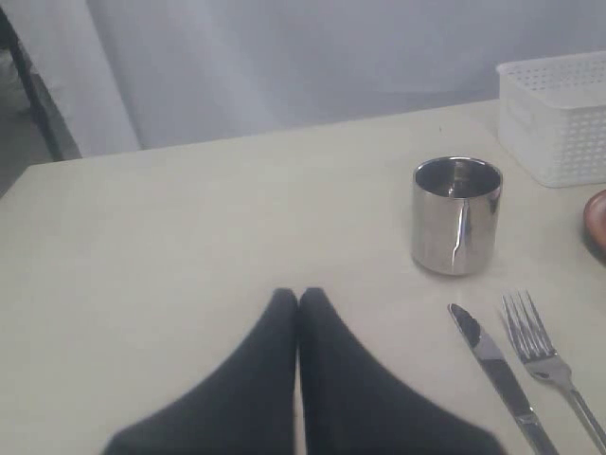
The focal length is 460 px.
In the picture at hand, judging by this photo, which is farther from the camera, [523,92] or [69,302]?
[523,92]

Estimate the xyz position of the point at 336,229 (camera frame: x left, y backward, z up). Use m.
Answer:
(-0.034, -0.448, -0.022)

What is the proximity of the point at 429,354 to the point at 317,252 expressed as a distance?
0.139 meters

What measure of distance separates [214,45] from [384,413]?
0.857 metres

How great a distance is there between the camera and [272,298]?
14.49 inches

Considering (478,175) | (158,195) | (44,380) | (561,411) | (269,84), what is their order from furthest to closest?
(269,84) → (158,195) → (478,175) → (44,380) → (561,411)

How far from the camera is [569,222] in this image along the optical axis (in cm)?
42.0

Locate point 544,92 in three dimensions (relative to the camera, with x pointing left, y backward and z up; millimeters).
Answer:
(-258, -497, 121)

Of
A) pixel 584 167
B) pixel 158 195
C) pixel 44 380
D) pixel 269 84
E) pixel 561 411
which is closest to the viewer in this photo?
pixel 561 411

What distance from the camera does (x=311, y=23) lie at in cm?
86.3

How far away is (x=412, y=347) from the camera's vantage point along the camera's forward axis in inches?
12.67

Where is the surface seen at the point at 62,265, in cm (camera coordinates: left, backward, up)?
(22.3, -44.2, -5.5)

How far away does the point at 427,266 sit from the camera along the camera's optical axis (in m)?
0.374

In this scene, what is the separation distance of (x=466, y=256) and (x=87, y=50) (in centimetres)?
67.2

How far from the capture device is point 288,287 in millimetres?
384

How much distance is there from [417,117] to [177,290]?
429mm

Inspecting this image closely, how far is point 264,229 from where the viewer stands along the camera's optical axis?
0.460m

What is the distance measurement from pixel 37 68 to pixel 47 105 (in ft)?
0.315

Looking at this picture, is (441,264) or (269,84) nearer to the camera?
(441,264)

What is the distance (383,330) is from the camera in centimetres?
33.6

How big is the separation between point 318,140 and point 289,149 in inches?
1.72

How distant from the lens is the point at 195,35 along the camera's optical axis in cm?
82.3

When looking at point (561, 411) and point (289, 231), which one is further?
point (289, 231)
